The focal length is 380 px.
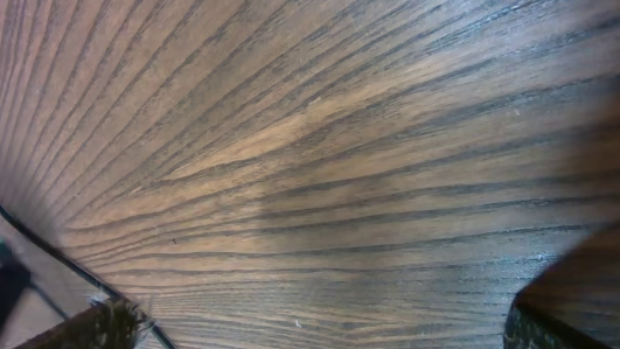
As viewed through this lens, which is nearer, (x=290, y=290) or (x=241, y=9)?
(x=241, y=9)

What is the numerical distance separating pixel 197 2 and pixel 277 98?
36 mm

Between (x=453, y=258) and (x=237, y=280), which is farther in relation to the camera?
(x=237, y=280)

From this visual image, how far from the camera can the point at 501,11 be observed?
0.229 ft

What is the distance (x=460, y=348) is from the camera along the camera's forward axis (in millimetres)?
108

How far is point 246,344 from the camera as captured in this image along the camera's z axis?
178mm

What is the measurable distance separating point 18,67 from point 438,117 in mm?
206

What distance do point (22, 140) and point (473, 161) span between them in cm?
25.2

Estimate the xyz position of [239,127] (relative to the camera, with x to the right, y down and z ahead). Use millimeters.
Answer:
(-22, -15, 122)

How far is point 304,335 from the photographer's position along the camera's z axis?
149mm

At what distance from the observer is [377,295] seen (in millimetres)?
118

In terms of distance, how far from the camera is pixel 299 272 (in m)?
0.13

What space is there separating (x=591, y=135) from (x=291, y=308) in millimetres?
115

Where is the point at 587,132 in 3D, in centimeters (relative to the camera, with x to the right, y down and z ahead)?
(5.3, -0.8, 6.9)

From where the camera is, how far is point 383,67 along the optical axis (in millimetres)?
87

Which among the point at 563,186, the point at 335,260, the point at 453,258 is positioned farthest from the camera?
the point at 335,260

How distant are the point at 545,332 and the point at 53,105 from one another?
0.22 m

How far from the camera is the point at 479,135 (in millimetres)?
81

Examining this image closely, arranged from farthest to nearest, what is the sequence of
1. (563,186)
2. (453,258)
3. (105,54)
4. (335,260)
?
(105,54)
(335,260)
(453,258)
(563,186)

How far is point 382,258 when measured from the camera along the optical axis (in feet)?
0.36

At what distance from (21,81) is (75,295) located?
7.20 inches

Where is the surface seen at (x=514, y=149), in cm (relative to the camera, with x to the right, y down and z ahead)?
(4.3, -0.5, 7.8)

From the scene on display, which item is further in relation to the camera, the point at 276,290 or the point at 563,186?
the point at 276,290
